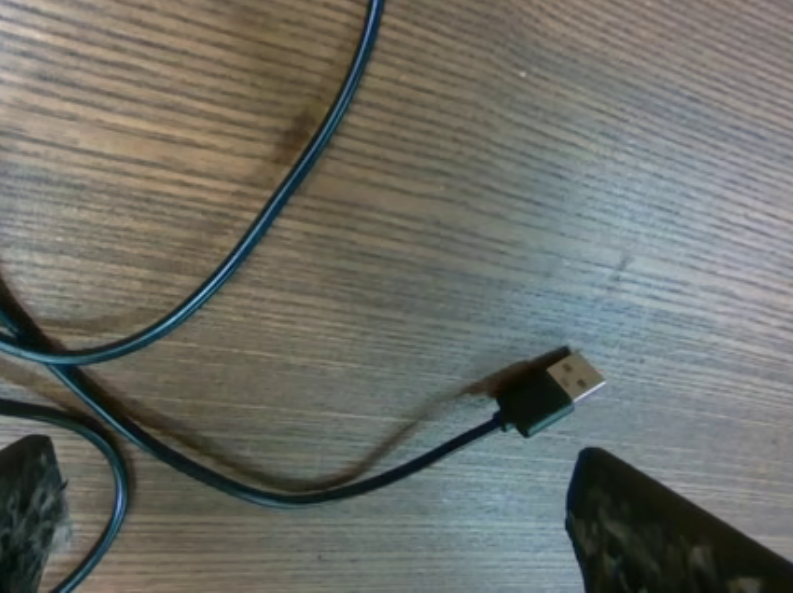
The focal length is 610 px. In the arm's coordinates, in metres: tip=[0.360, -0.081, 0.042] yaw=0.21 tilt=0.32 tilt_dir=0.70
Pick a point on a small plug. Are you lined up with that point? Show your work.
Small plug: pixel (538, 398)
Going straight down, the gripper lands at: (254, 332)
Error right in the picture ≈ 0.078 m
Error up in the picture ≈ -0.027 m
Picture right, in the arm's axes = (cos(yaw), sin(yaw)) = (cos(0.21), sin(0.21)) = (0.978, 0.208)
Picture up, in the arm's axes = (-sin(yaw), cos(yaw)) = (-0.208, 0.978)
Move = error right · picture right + error up · picture up = 0.078 · (0.978, 0.208) + (-0.027) · (-0.208, 0.978) = (0.082, -0.010) m
Target = tip + move = (0.360, -0.081) + (0.082, -0.010) = (0.442, -0.091) m
Length of the move = √(0.082² + (-0.010)²) = 0.083 m
Lined up (within 0.02 m)? 0.083 ≥ 0.02, so no
